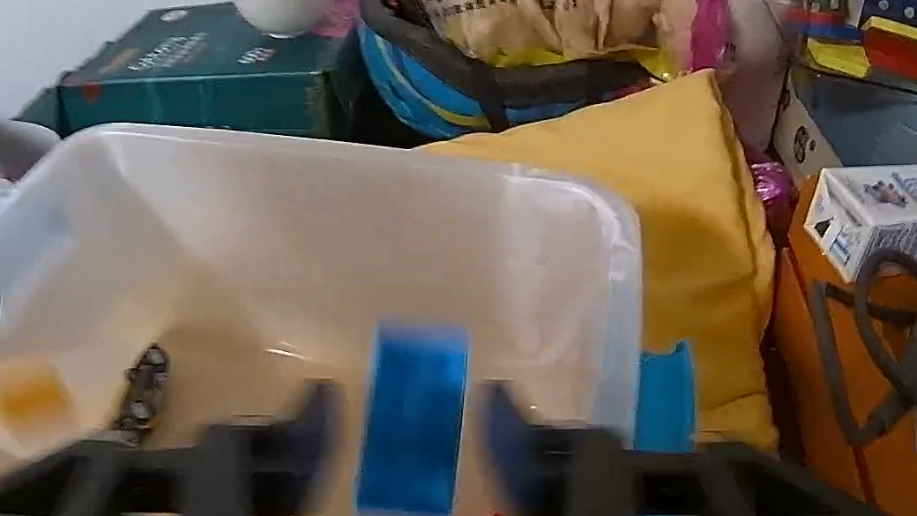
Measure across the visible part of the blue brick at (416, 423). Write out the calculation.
Real size ≈ 2.0 cm
Edges: (365, 418), (461, 429)
Size in pixels = √((461 - 365)² + (429 - 418)²) = 97 px
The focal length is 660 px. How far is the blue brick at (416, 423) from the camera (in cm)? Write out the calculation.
Distance = focal length × real size / size in pixels = 660 × 2.0 / 97 = 13.6 cm
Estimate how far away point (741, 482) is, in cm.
7.8
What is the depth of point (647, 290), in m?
0.350
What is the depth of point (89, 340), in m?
0.321
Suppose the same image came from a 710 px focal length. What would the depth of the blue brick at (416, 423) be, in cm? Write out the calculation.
Distance = focal length × real size / size in pixels = 710 × 2.0 / 97 = 14.6 cm
